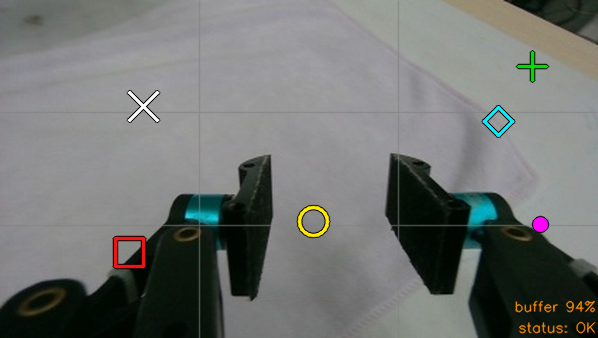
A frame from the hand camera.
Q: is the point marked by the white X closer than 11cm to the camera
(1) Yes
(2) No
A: 2
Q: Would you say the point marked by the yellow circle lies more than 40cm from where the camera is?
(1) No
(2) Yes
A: 1
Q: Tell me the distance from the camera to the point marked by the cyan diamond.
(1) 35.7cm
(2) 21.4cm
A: 2
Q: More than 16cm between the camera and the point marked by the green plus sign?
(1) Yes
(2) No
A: 1
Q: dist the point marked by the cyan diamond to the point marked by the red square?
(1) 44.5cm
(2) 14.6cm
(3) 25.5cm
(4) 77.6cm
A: 3
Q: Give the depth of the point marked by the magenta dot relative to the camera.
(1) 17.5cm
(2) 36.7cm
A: 1
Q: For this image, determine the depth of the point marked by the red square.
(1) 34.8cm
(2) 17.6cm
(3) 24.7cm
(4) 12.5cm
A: 2
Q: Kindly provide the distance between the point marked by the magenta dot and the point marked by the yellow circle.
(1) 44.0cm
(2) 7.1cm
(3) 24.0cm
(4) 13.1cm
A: 4
